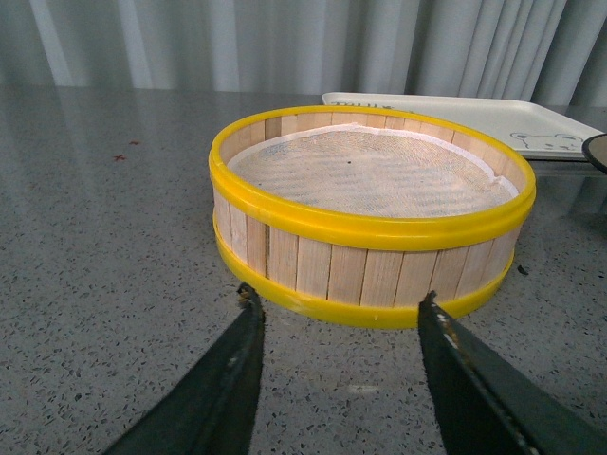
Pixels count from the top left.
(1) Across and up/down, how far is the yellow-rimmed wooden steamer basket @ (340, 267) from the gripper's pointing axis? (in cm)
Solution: right 1.0 cm, down 4.0 cm
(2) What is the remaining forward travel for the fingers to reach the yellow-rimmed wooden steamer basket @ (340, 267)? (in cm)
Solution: 7.7 cm
